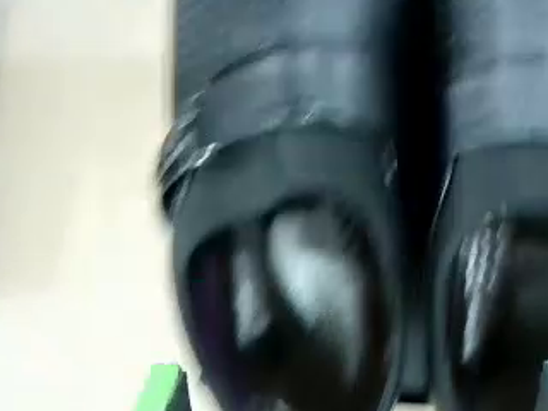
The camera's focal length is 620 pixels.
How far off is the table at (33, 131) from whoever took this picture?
36.7 cm.

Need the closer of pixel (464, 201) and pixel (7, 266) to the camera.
Pixel (464, 201).

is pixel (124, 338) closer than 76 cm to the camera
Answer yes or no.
Yes.

